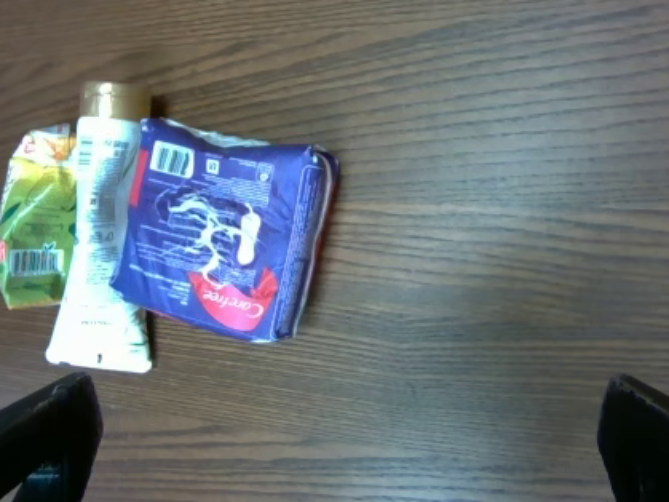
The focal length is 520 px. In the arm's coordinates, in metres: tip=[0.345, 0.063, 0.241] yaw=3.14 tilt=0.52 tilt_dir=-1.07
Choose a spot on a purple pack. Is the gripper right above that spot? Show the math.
Purple pack: at (232, 195)
Where the gripper would land: (452, 274)
Gap right in the image ≈ -0.129 m
Gap up in the image ≈ 0.050 m
Image right, in the arm's axes = (cos(yaw), sin(yaw)) = (cos(3.14), sin(3.14)) = (-1.000, 0.002)
Image up, in the arm's axes = (-sin(yaw), cos(yaw)) = (-0.002, -1.000)
Move = gap right * image right + gap up * image up = -0.129 * (-1.000, 0.002) + 0.050 * (-0.002, -1.000) = (0.129, -0.050) m
Target = tip + move = (0.345, 0.063) + (0.129, -0.050) = (0.474, 0.013) m
Length of the move = sqrt(0.129^2 + (-0.050)^2) = 0.138 m
Lined up (within 0.02 m)? 0.138 >= 0.02, so no
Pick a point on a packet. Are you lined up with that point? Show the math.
Packet: at (37, 200)
Where the gripper would land: (452, 274)
Gap right in the image ≈ -0.288 m
Gap up in the image ≈ 0.048 m
Image right, in the arm's axes = (cos(yaw), sin(yaw)) = (cos(3.14), sin(3.14)) = (-1.000, 0.002)
Image up, in the arm's axes = (-sin(yaw), cos(yaw)) = (-0.002, -1.000)
Move = gap right * image right + gap up * image up = -0.288 * (-1.000, 0.002) + 0.048 * (-0.002, -1.000) = (0.288, -0.049) m
Target = tip + move = (0.345, 0.063) + (0.288, -0.049) = (0.633, 0.014) m
Length of the move = sqrt(0.288^2 + (-0.049)^2) = 0.292 m
Lined up (within 0.02 m)? 0.292 >= 0.02, so no
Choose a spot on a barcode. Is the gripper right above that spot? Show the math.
Barcode: at (34, 262)
Where the gripper would land: (452, 274)
Gap right in the image ≈ -0.292 m
Gap up in the image ≈ 0.004 m
Image right, in the arm's axes = (cos(yaw), sin(yaw)) = (cos(3.14), sin(3.14)) = (-1.000, 0.002)
Image up, in the arm's axes = (-sin(yaw), cos(yaw)) = (-0.002, -1.000)
Move = gap right * image right + gap up * image up = -0.292 * (-1.000, 0.002) + 0.004 * (-0.002, -1.000) = (0.292, -0.005) m
Target = tip + move = (0.345, 0.063) + (0.292, -0.005) = (0.637, 0.058) m
Length of the move = sqrt(0.292^2 + (-0.005)^2) = 0.292 m
Lined up (within 0.02 m)? 0.292 >= 0.02, so no
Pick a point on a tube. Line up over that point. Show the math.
Tube: at (101, 336)
Where the gripper would land: (452, 274)
Gap right in the image ≈ -0.251 m
Gap up in the image ≈ -0.051 m
Image right, in the arm's axes = (cos(yaw), sin(yaw)) = (cos(3.14), sin(3.14)) = (-1.000, 0.002)
Image up, in the arm's axes = (-sin(yaw), cos(yaw)) = (-0.002, -1.000)
Move = gap right * image right + gap up * image up = -0.251 * (-1.000, 0.002) + (-0.051) * (-0.002, -1.000) = (0.251, 0.050) m
Target = tip + move = (0.345, 0.063) + (0.251, 0.050) = (0.596, 0.113) m
Length of the move = sqrt(0.251^2 + 0.050^2) = 0.256 m
Lined up to begin with (within 0.02 m)? 0.256 >= 0.02, so no
